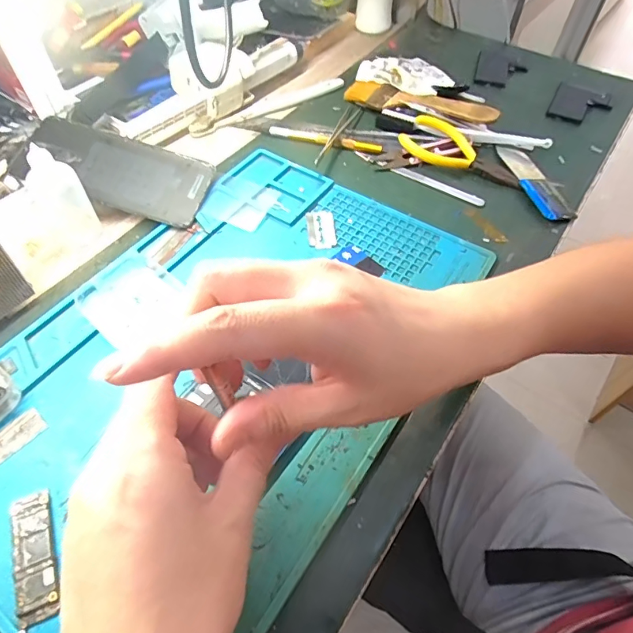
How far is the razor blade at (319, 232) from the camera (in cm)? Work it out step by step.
Edges: (321, 210), (321, 249)
Actual size across the line of sight ≈ 3.3 cm
Apparent size = 249 - 210 = 39 px
Focal length ≈ 450 px
Distance = focal length * actual size / apparent size = 450 * 3.3 / 39 = 38.1 cm
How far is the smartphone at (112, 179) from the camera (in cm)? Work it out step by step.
Edges: (32, 139), (208, 190)
Actual size across the line of sight ≈ 16.0 cm
Apparent size = sqrt((208 - 32)^2 + (190 - 139)^2) = 183 px
Distance = focal length * actual size / apparent size = 450 * 16.0 / 183 = 39.3 cm
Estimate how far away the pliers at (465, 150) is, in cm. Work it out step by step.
Edges: (404, 134), (511, 187)
Actual size across the line of sight ≈ 11.4 cm
Apparent size = sqrt((511 - 404)^2 + (187 - 134)^2) = 119 px
Distance = focal length * actual size / apparent size = 450 * 11.4 / 119 = 43.1 cm
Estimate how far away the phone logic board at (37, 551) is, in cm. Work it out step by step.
Edges: (28, 495), (38, 624)
Actual size across the line of sight ≈ 6.8 cm
Apparent size = sqrt((38 - 28)^2 + (624 - 495)^2) = 129 px
Distance = focal length * actual size / apparent size = 450 * 6.8 / 129 = 23.7 cm
